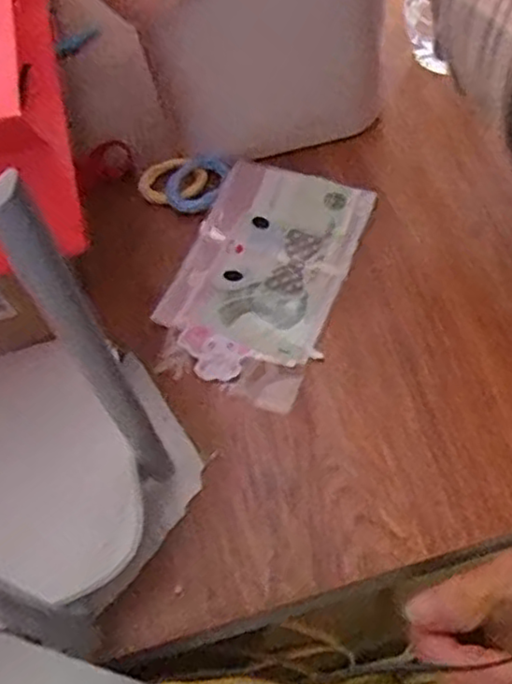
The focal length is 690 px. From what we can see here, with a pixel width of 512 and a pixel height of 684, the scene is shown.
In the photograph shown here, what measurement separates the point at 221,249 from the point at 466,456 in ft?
0.615

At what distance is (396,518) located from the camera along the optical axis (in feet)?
1.073

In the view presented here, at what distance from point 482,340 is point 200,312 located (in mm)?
158

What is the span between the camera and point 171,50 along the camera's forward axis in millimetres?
387

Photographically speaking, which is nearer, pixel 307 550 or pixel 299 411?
pixel 307 550

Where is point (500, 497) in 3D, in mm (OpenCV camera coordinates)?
(117, 74, 322)

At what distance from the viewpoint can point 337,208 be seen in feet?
1.385

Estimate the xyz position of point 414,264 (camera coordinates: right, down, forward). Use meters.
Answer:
(0.094, -0.046, 0.399)

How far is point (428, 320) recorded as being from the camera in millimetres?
380

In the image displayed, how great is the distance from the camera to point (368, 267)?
40.2cm

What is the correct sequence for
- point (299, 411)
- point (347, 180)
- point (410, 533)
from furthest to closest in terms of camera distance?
1. point (347, 180)
2. point (299, 411)
3. point (410, 533)

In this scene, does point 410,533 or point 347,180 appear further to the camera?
point 347,180

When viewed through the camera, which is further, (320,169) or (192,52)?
(320,169)

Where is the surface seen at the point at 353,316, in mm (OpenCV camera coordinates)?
(55, -14, 385)

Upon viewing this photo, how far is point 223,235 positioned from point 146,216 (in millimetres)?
60

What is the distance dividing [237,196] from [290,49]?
9.3 cm

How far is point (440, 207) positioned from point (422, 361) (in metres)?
0.108

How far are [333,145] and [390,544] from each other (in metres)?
0.262

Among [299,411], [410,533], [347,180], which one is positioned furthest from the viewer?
[347,180]

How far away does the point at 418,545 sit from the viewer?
1.048ft

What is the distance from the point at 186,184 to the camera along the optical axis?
443 mm

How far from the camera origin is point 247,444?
13.98 inches

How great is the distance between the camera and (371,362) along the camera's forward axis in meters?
0.371
